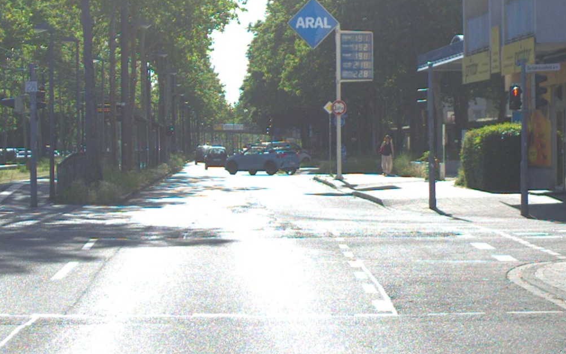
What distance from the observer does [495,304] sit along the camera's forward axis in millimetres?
18271

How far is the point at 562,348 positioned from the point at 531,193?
128 feet

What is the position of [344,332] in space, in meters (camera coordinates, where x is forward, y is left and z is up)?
(15.96, -0.51, -1.28)

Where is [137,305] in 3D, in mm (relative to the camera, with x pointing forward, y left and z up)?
(18446, 1396, -1224)

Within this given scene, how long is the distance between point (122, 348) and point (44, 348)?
1.90ft

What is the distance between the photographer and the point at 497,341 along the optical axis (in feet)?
49.1

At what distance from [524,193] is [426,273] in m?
29.7

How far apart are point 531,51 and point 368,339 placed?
33623 millimetres

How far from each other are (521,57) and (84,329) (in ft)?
115

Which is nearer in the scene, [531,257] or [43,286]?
[43,286]

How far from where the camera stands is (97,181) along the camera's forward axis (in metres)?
51.1

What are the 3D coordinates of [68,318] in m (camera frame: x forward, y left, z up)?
(16.95, 1.88, -1.23)

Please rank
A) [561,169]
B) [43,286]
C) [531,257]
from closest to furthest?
[43,286] < [531,257] < [561,169]

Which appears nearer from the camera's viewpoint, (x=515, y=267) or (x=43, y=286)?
(x=43, y=286)

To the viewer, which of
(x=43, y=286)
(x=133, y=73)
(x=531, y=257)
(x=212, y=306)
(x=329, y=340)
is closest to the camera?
(x=329, y=340)

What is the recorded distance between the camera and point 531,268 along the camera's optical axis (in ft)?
75.7

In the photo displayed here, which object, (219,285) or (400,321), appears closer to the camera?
(400,321)

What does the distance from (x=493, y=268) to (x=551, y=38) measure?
23.3m

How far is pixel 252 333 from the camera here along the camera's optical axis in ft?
50.7

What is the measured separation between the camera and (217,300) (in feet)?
61.8

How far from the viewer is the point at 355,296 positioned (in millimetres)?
19141

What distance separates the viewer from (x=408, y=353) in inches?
556

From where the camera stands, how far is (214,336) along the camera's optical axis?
1523 cm
